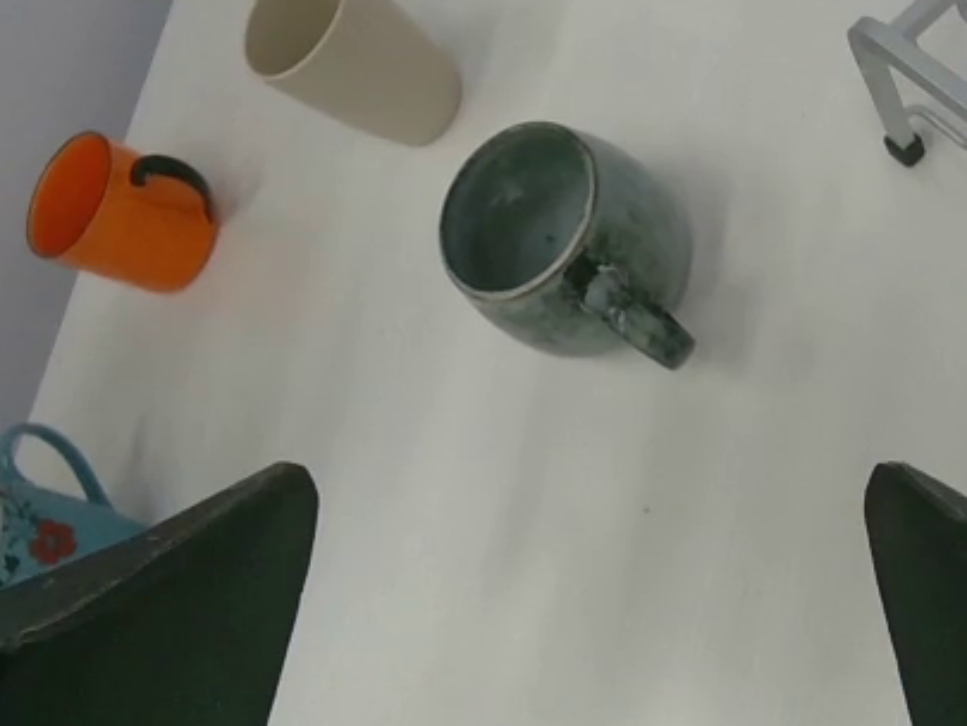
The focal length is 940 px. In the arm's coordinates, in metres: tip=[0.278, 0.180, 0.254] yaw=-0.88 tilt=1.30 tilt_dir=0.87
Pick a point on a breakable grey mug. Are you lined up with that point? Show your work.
Breakable grey mug: pixel (550, 280)
Spot straight below the gripper: (933, 617)
Gap right in the picture ~ -0.114 m
Gap up in the picture ~ 0.126 m
Picture right, in the arm's axes = (cos(yaw), sin(yaw)) = (cos(-0.88), sin(-0.88)) = (0.637, -0.771)
Picture up, in the arm's axes = (-sin(yaw), cos(yaw)) = (0.771, 0.637)
Move = gap right * picture right + gap up * picture up = -0.114 * (0.637, -0.771) + 0.126 * (0.771, 0.637) = (0.025, 0.168) m
Goal = tip + move = (0.278, 0.180) + (0.025, 0.168) = (0.303, 0.348) m
Distance to move = sqrt(0.025**2 + 0.168**2) = 0.170 m
Lined up (within 0.02 m)? 0.170 >= 0.02, so no
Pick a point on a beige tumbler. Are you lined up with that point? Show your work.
Beige tumbler: pixel (328, 37)
Spot straight below the gripper: (933, 617)
Gap right in the picture ~ -0.232 m
Gap up in the picture ~ 0.277 m
Picture right, in the arm's axes = (cos(yaw), sin(yaw)) = (cos(-0.88), sin(-0.88)) = (0.637, -0.771)
Picture up, in the arm's axes = (-sin(yaw), cos(yaw)) = (0.771, 0.637)
Move = gap right * picture right + gap up * picture up = -0.232 * (0.637, -0.771) + 0.277 * (0.771, 0.637) = (0.066, 0.355) m
Goal = tip + move = (0.278, 0.180) + (0.066, 0.355) = (0.344, 0.535) m
Distance to move = sqrt(0.066**2 + 0.355**2) = 0.361 m
Lined up (within 0.02 m)? 0.361 >= 0.02, so no
